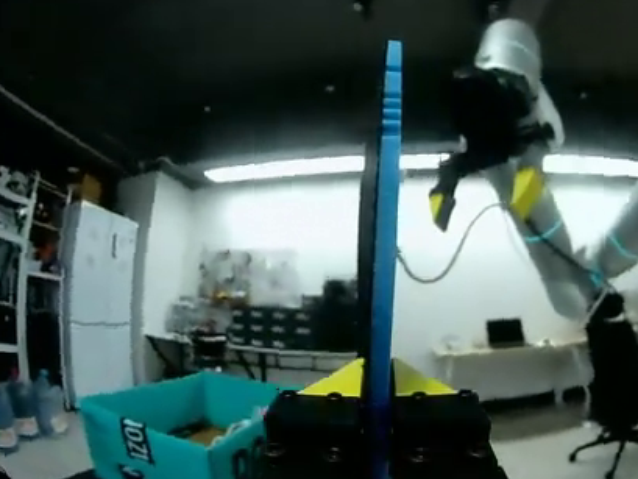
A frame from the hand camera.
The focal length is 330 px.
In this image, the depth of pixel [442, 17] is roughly 205.2 cm.
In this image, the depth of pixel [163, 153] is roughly 362.4 cm.
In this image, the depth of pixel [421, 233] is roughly 312.6 cm.
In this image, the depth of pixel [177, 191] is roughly 383.7 cm.
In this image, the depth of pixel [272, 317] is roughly 298.8 cm.
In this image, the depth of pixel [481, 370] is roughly 271.9 cm.
